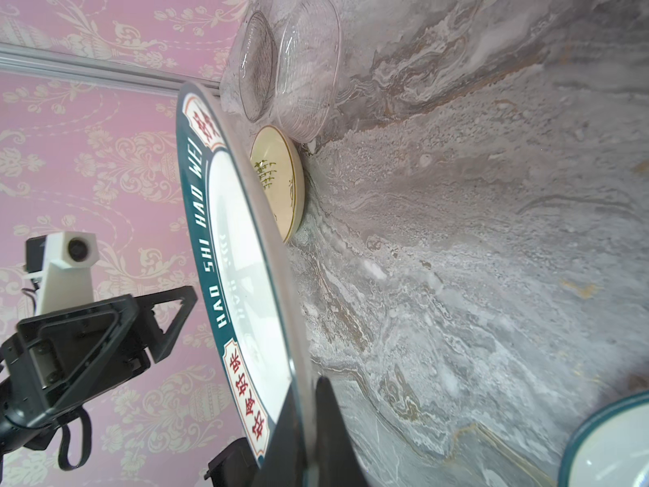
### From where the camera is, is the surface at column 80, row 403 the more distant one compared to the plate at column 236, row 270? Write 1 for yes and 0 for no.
1

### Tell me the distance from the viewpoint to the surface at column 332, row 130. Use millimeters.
331 millimeters

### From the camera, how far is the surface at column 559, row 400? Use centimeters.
18 centimeters

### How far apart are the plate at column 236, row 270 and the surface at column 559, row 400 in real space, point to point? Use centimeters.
21 centimeters

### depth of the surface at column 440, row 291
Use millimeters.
235 millimeters

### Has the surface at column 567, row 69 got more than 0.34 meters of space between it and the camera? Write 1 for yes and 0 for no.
0

